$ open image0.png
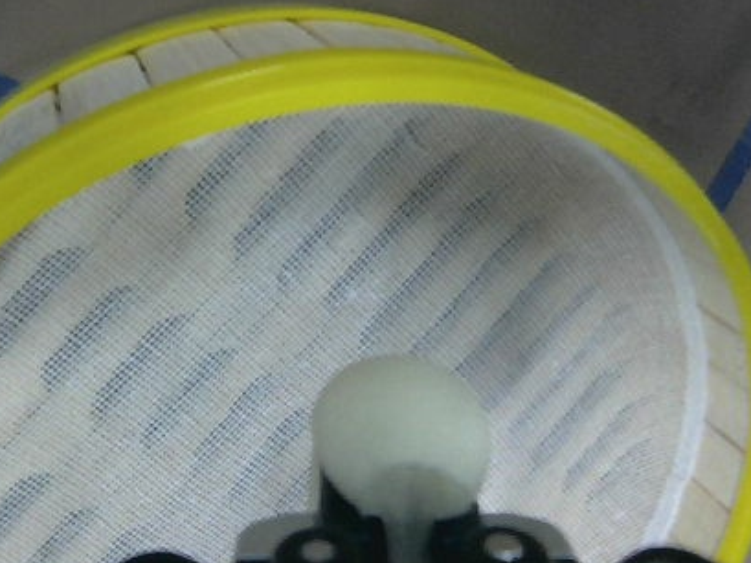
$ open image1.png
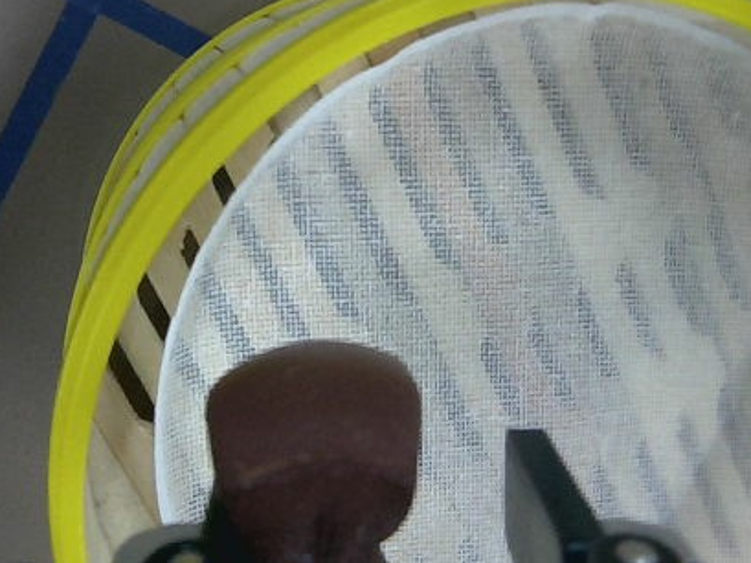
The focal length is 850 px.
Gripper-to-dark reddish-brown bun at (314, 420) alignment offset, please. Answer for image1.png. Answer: 1.3 centimetres to the left / 2.7 centimetres up.
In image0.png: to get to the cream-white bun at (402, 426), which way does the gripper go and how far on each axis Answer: 0.1 centimetres to the right / 1.9 centimetres up / 2.0 centimetres back.
